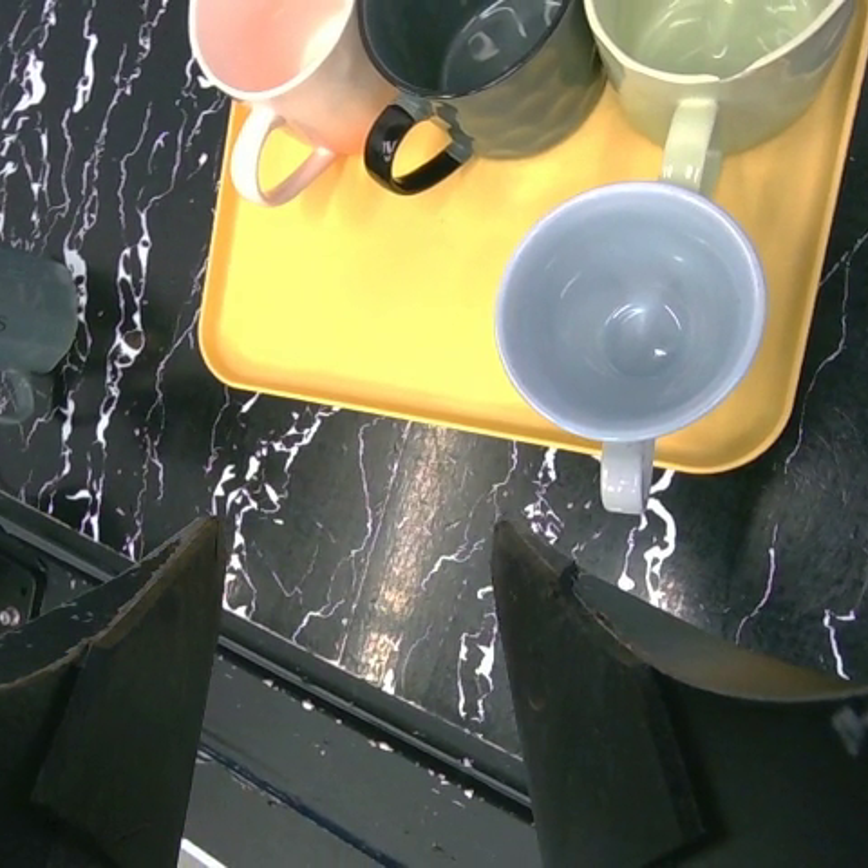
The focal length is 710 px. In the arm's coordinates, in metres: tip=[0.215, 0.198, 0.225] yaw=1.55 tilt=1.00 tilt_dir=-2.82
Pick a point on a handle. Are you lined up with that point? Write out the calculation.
Handle: at (624, 469)
Spot straight below the gripper: (569, 497)
Error right in the picture ~ 0.038 m
Error up in the picture ~ 0.013 m
Picture right, in the arm's axes = (cos(yaw), sin(yaw)) = (cos(1.55), sin(1.55)) = (0.021, 1.000)
Picture up, in the arm's axes = (-sin(yaw), cos(yaw)) = (-1.000, 0.021)
Move = error right * picture right + error up * picture up = 0.038 * (0.021, 1.000) + 0.013 * (-1.000, 0.021) = (-0.012, 0.038) m
Target = tip + move = (0.215, 0.198) + (-0.012, 0.038) = (0.203, 0.236) m
Distance to move = sqrt((-0.012)**2 + 0.038**2) = 0.040 m
Lined up (within 0.02 m)? 0.040 >= 0.02, so no
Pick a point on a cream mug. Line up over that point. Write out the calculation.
Cream mug: at (677, 89)
Spot straight below the gripper: (569, 497)
Error right in the picture ~ 0.058 m
Error up in the picture ~ 0.140 m
Picture right, in the arm's axes = (cos(yaw), sin(yaw)) = (cos(1.55), sin(1.55)) = (0.021, 1.000)
Picture up, in the arm's axes = (-sin(yaw), cos(yaw)) = (-1.000, 0.021)
Move = error right * picture right + error up * picture up = 0.058 * (0.021, 1.000) + 0.140 * (-1.000, 0.021) = (-0.139, 0.061) m
Target = tip + move = (0.215, 0.198) + (-0.139, 0.061) = (0.076, 0.259) m
Distance to move = sqrt((-0.139)**2 + 0.061**2) = 0.152 m
Lined up before moving (within 0.02 m)? 0.152 >= 0.02, so no
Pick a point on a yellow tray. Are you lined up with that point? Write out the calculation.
Yellow tray: at (351, 293)
Spot straight below the gripper: (569, 497)
Error right in the picture ~ -0.111 m
Error up in the picture ~ 0.109 m
Picture right, in the arm's axes = (cos(yaw), sin(yaw)) = (cos(1.55), sin(1.55)) = (0.021, 1.000)
Picture up, in the arm's axes = (-sin(yaw), cos(yaw)) = (-1.000, 0.021)
Move = error right * picture right + error up * picture up = -0.111 * (0.021, 1.000) + 0.109 * (-1.000, 0.021) = (-0.111, -0.109) m
Target = tip + move = (0.215, 0.198) + (-0.111, -0.109) = (0.104, 0.089) m
Distance to move = sqrt((-0.111)**2 + (-0.109)**2) = 0.156 m
Lined up (within 0.02 m)? 0.156 >= 0.02, so no
